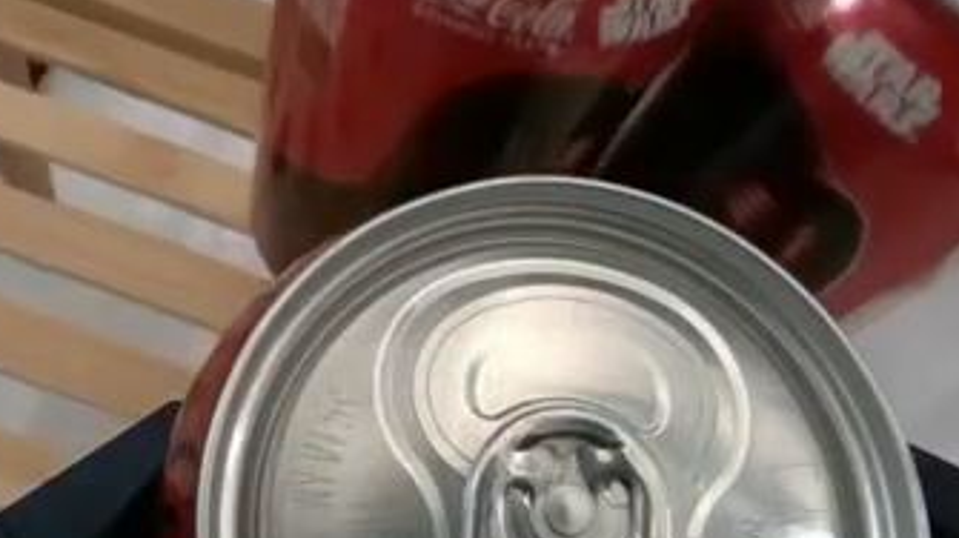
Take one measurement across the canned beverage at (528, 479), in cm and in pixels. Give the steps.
Real size ≈ 6.0 cm
Edge pixels: (167, 477), (914, 482)
Size in the image = √((914 − 167)² + (482 − 477)²) = 747 px
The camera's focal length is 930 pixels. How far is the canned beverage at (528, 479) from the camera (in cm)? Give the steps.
Distance from the camera = focal length × real size ÷ size in the image = 930 × 6.0 ÷ 747 = 7.5 cm
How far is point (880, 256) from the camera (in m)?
0.141
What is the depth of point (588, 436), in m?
0.074
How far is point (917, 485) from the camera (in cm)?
7.3
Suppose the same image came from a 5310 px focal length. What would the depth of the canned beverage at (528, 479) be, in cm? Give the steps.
Distance from the camera = focal length × real size ÷ size in the image = 5310 × 6.0 ÷ 747 = 42.7 cm
